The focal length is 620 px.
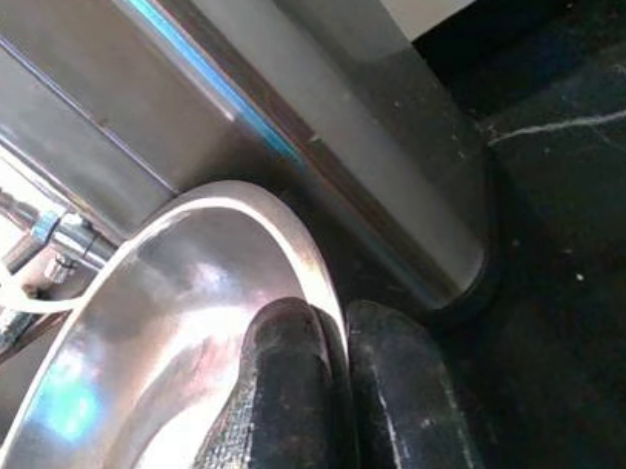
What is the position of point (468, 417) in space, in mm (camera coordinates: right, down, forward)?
(16, 19, 65)

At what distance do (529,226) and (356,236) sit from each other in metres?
0.07

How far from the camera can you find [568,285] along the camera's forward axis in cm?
18.8

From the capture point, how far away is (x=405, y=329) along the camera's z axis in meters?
0.08

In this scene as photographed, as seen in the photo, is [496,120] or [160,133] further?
[496,120]

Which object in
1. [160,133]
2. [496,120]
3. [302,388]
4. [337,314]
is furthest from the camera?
[496,120]

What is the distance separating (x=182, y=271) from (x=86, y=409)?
0.07 meters

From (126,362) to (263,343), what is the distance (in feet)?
0.49

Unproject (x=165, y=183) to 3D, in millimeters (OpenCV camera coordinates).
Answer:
(-44, -15, 180)

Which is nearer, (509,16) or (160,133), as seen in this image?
(160,133)

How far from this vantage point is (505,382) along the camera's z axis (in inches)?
7.06

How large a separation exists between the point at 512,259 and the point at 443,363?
0.475ft

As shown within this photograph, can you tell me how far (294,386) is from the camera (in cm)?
6.8

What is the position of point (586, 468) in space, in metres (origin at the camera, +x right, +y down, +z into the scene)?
(0.066, 0.057, 0.149)

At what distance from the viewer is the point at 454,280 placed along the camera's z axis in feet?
0.67

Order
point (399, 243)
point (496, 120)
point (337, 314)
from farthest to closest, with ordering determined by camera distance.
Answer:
point (496, 120), point (399, 243), point (337, 314)

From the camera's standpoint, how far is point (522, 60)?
289 millimetres

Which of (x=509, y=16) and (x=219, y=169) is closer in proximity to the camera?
(x=219, y=169)

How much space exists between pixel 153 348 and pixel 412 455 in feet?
0.52

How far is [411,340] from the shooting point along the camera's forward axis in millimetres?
78

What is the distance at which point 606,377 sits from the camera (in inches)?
6.32

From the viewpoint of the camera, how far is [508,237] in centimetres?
21.8
